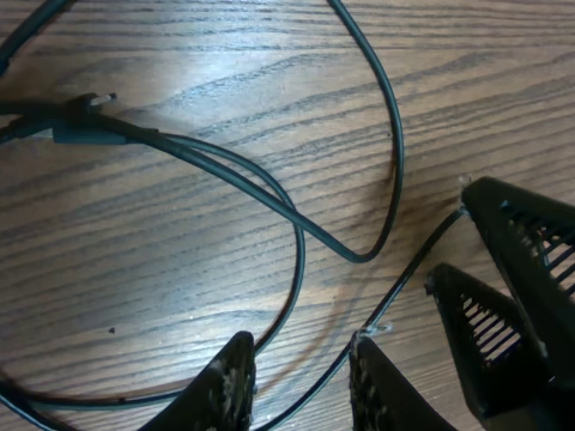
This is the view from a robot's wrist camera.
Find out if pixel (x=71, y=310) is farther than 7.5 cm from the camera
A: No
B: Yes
B
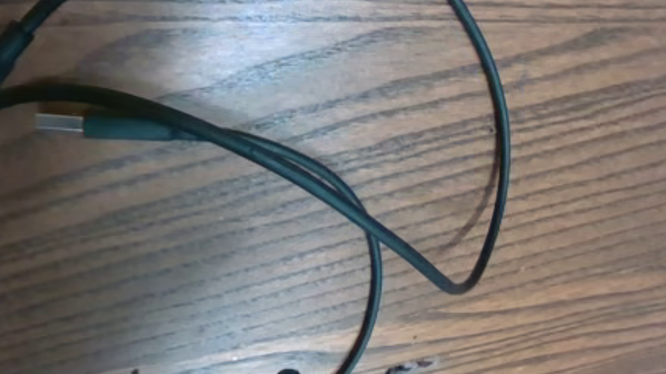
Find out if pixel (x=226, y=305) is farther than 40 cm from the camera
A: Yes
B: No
B
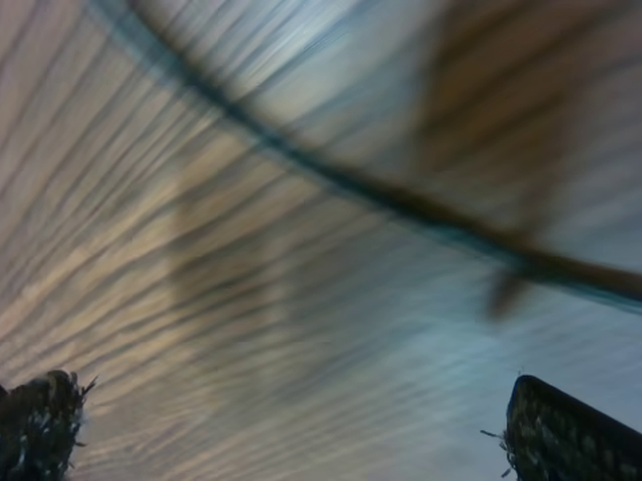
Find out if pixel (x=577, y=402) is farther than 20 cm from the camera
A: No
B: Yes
A
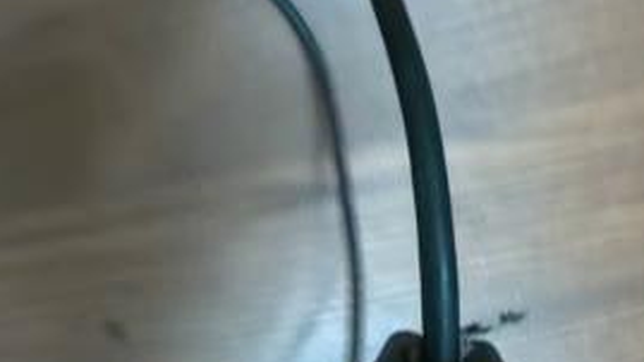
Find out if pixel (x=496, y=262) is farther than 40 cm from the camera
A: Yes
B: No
B
